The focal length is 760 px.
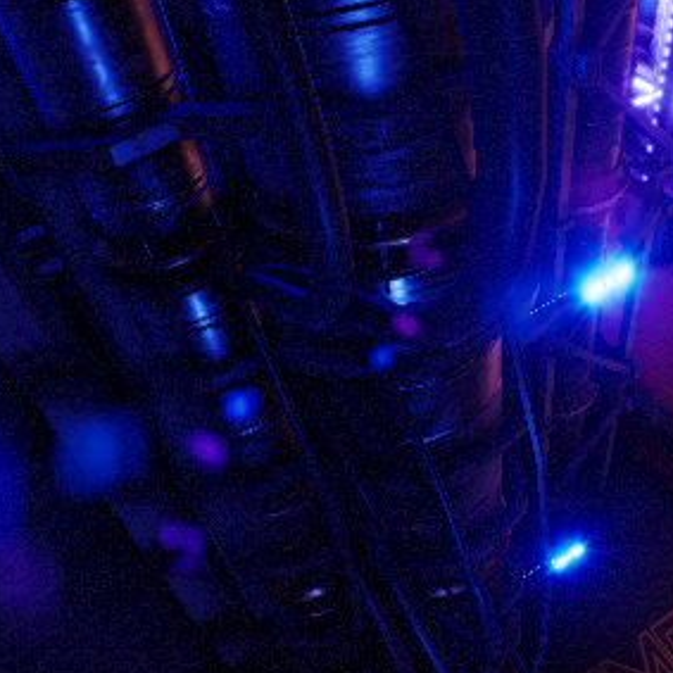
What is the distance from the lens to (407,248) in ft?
15.9

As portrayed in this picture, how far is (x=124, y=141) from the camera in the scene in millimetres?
4191

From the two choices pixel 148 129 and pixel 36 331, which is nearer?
pixel 148 129

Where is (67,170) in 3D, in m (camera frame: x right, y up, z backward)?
(-1.51, 0.92, -4.29)

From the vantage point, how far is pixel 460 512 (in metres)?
7.26

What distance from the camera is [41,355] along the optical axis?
5854 mm

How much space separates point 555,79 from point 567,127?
0.71 meters

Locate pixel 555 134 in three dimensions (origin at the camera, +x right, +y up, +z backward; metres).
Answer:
(2.89, 2.65, -10.36)

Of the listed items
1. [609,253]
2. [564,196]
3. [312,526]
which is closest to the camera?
[312,526]

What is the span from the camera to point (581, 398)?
15045mm

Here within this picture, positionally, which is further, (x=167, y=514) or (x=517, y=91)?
(x=167, y=514)

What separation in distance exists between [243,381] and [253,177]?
168 centimetres

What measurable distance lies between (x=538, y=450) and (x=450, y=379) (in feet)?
7.74

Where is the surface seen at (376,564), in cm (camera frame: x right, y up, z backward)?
(34, -200, -652)

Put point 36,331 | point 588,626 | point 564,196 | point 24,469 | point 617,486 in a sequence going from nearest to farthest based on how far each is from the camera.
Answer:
point 36,331
point 24,469
point 564,196
point 588,626
point 617,486

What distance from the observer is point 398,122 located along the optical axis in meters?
3.96

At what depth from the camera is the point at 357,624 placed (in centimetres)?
857

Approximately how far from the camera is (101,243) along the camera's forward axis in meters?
5.01

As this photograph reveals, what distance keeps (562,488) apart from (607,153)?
881 centimetres

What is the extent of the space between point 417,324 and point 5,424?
186 inches

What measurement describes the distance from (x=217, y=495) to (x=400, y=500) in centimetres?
168

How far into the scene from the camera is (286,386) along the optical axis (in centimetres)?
551
